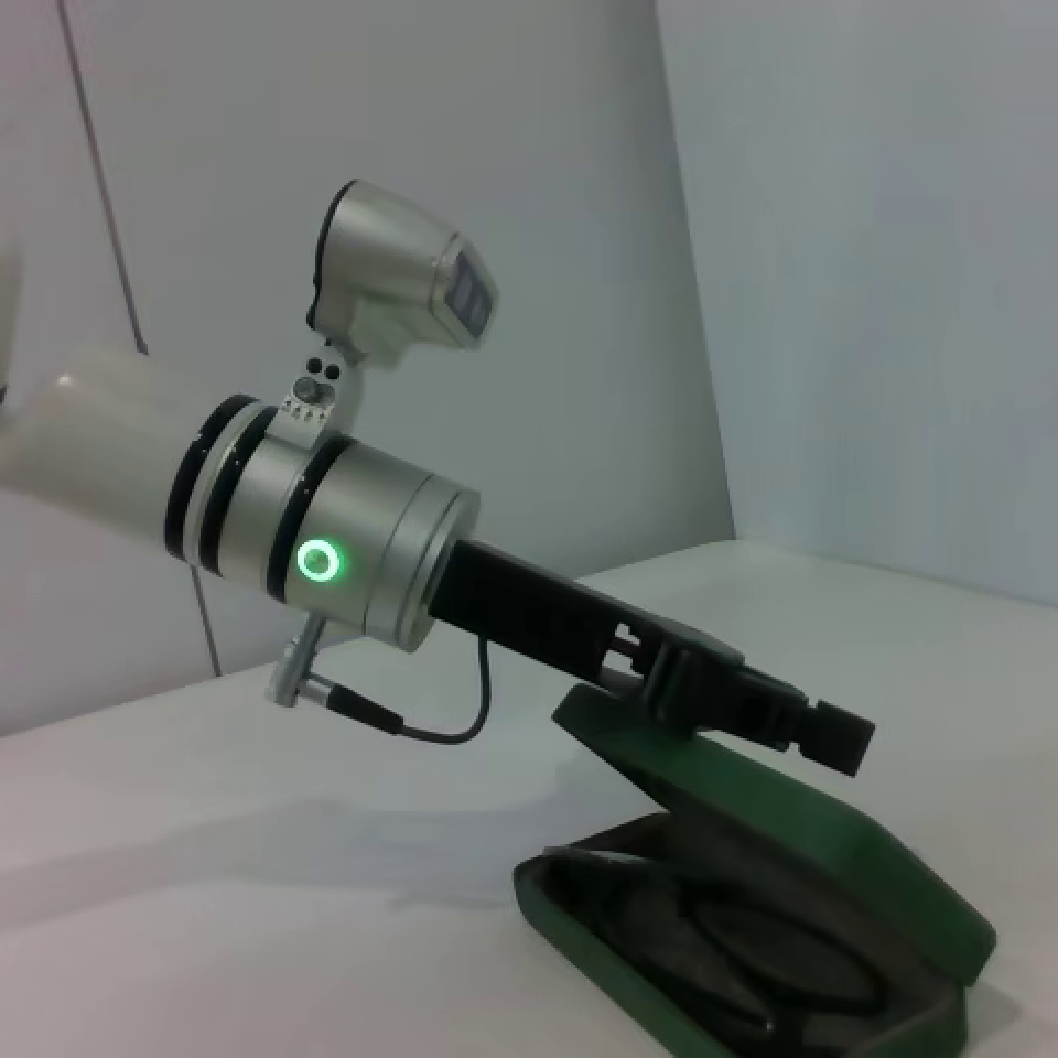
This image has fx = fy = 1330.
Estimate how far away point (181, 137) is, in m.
0.770
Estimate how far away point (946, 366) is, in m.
0.730
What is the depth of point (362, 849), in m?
0.553
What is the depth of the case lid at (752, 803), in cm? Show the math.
True size ≈ 15.8 cm
Edge pixels: (571, 695), (993, 947)
Apparent size = sqrt((993 - 571)^2 + (947 - 695)^2) = 492 px
Depth = focal length * true size / apparent size = 1330 * 15.8 / 492 = 42.7 cm
